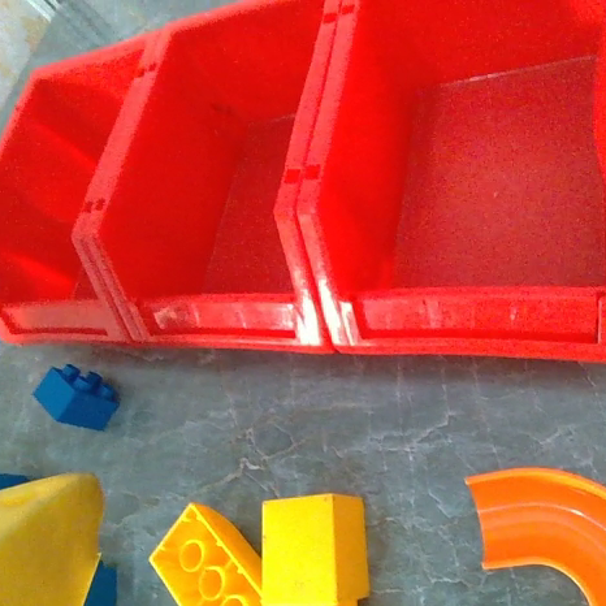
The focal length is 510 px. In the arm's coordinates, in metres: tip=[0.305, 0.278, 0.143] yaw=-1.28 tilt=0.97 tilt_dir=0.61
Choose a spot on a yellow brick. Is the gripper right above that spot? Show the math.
Yellow brick: at (316, 575)
Spot straight below the gripper: (491, 524)
Error right in the image ≈ -0.061 m
Error up in the image ≈ -0.017 m
Image right, in the arm's axes = (cos(yaw), sin(yaw)) = (cos(-1.28), sin(-1.28)) = (0.287, -0.958)
Image up, in the arm's axes = (-sin(yaw), cos(yaw)) = (0.958, 0.287)
Move = error right × image right + error up × image up = -0.061 × (0.287, -0.958) + (-0.017) × (0.958, 0.287) = (-0.034, 0.054) m
Target = tip + move = (0.305, 0.278) + (-0.034, 0.054) = (0.271, 0.332) m
Length of the move = √((-0.034)² + 0.054²) = 0.064 m
Lined up (within 0.02 m)? 0.064 ≥ 0.02, so no
